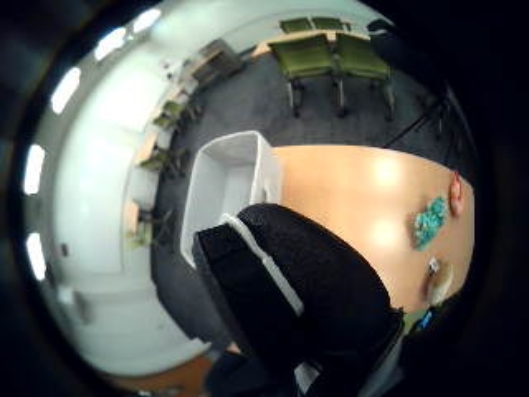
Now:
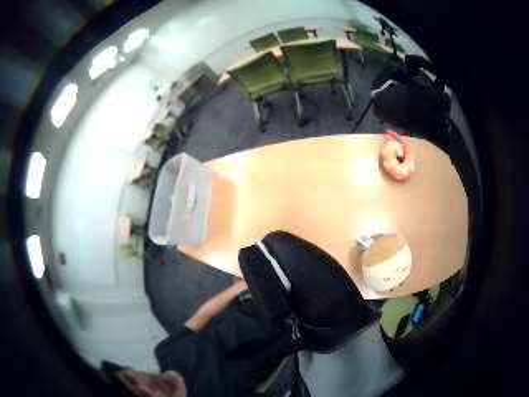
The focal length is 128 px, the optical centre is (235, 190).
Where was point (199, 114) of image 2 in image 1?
[214, 93]
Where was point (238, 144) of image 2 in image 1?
[266, 127]
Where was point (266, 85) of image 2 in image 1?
[309, 67]
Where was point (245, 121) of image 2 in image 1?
[272, 103]
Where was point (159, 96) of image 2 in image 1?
[169, 74]
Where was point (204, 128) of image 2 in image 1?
[222, 107]
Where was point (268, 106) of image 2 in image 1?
[301, 90]
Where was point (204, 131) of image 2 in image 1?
[222, 111]
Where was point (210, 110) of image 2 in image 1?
[229, 88]
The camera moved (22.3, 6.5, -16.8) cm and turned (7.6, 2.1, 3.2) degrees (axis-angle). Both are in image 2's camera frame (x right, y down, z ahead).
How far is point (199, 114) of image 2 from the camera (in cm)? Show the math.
Same point in image 1: (214, 93)
Lens distortion: too large to triangulate
Depth ~ 265.6 cm
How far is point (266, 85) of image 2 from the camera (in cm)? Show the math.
Same point in image 1: (309, 67)
Lens distortion: too large to triangulate
Depth ~ 99.7 cm
